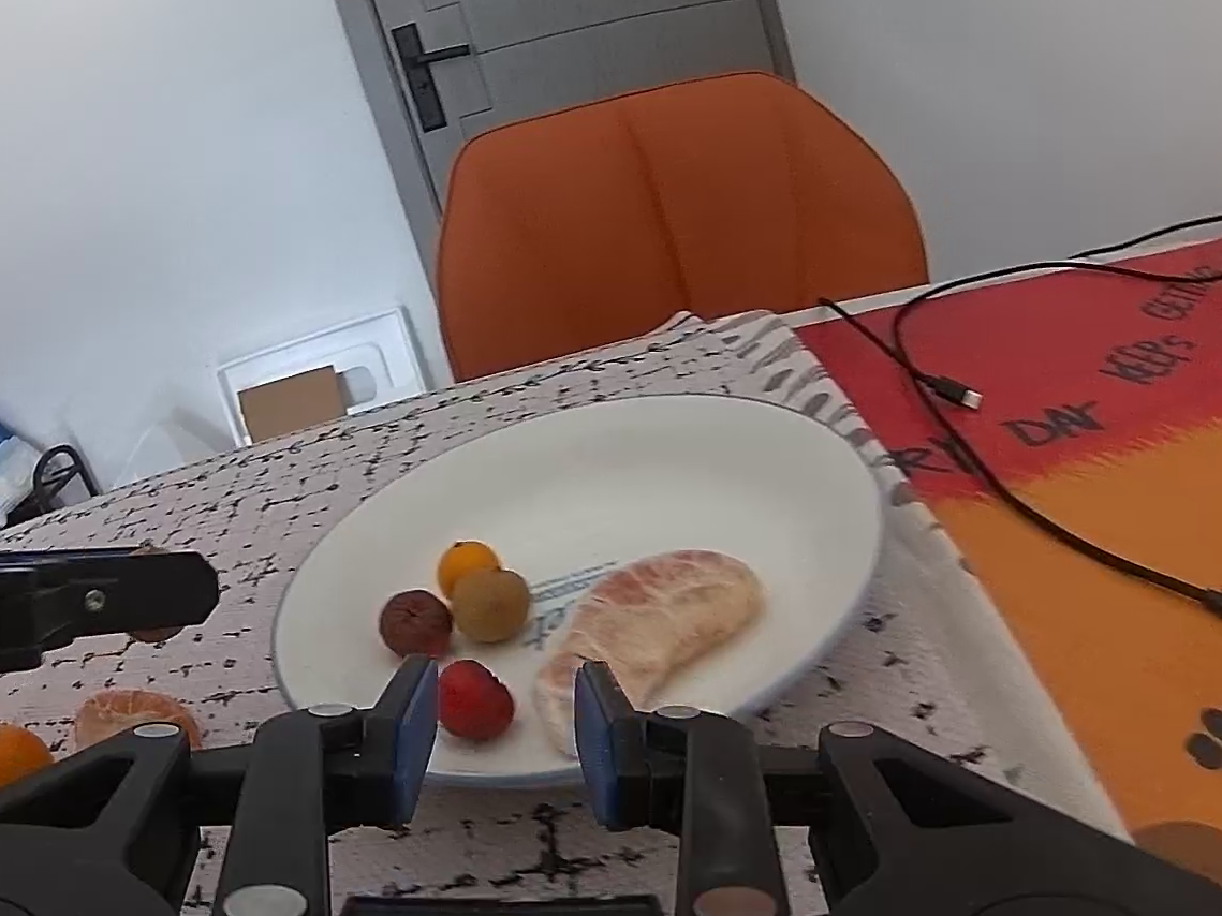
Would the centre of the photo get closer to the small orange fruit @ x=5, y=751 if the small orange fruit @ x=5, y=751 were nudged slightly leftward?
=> no
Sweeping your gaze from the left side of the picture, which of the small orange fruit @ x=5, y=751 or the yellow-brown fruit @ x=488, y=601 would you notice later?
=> the yellow-brown fruit
